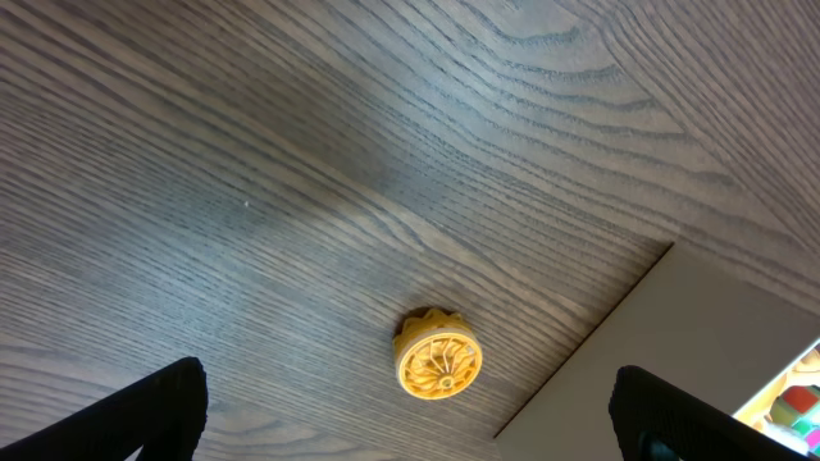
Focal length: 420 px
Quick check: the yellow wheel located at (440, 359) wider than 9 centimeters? No
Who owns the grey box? I can't tell from the photo who owns the box.
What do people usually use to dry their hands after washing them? A towel
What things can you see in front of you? A round yellow object, a grey box with colourful items, a wooden surface and black gripper fingers
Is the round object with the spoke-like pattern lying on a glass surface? No, it's lying on a wood-grain surface.
